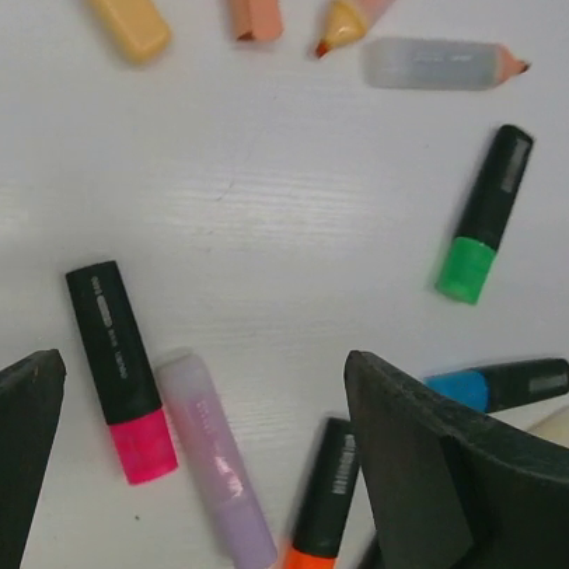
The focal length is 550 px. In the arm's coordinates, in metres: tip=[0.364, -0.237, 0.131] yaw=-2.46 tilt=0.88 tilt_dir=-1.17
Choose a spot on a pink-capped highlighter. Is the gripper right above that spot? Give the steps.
Pink-capped highlighter: at (107, 325)
Where the gripper would land: (137, 324)
Gap right in the picture: about -0.014 m
Gap up in the picture: about 0.001 m
Picture right, in the arm's axes = (cos(yaw), sin(yaw)) = (cos(-2.46), sin(-2.46)) = (-0.777, -0.630)
Picture up, in the arm's axes = (-sin(yaw), cos(yaw)) = (0.630, -0.777)
Move = gap right * picture right + gap up * picture up = -0.014 * (-0.777, -0.630) + 0.001 * (0.630, -0.777) = (0.012, 0.008) m
Goal = tip + move = (0.364, -0.237) + (0.012, 0.008) = (0.376, -0.229) m
Distance to move = sqrt(0.012^2 + 0.008^2) = 0.014 m
Lined up (within 0.02 m)? 0.014 < 0.02, so yes
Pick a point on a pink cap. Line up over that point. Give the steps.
Pink cap: at (142, 440)
Where the gripper would land: (137, 324)
Gap right in the picture: about 0.001 m
Gap up in the picture: about -0.054 m
Picture right, in the arm's axes = (cos(yaw), sin(yaw)) = (cos(-2.46), sin(-2.46)) = (-0.777, -0.630)
Picture up, in the arm's axes = (-sin(yaw), cos(yaw)) = (0.630, -0.777)
Move = gap right * picture right + gap up * picture up = 0.001 * (-0.777, -0.630) + (-0.054) * (0.630, -0.777) = (-0.035, 0.041) m
Goal = tip + move = (0.364, -0.237) + (-0.035, 0.041) = (0.329, -0.196) m
Distance to move = sqrt((-0.035)^2 + 0.041^2) = 0.054 m
Already lined up (within 0.02 m)? 0.054 >= 0.02, so no
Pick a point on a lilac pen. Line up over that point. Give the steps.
Lilac pen: at (191, 400)
Where the gripper would land: (137, 324)
Gap right in the picture: about 0.026 m
Gap up in the picture: about -0.038 m
Picture right, in the arm's axes = (cos(yaw), sin(yaw)) = (cos(-2.46), sin(-2.46)) = (-0.777, -0.630)
Picture up, in the arm's axes = (-sin(yaw), cos(yaw)) = (0.630, -0.777)
Move = gap right * picture right + gap up * picture up = 0.026 * (-0.777, -0.630) + (-0.038) * (0.630, -0.777) = (-0.044, 0.013) m
Goal = tip + move = (0.364, -0.237) + (-0.044, 0.013) = (0.320, -0.224) m
Distance to move = sqrt((-0.044)^2 + 0.013^2) = 0.046 m
Already lined up (within 0.02 m)? 0.046 >= 0.02, so no
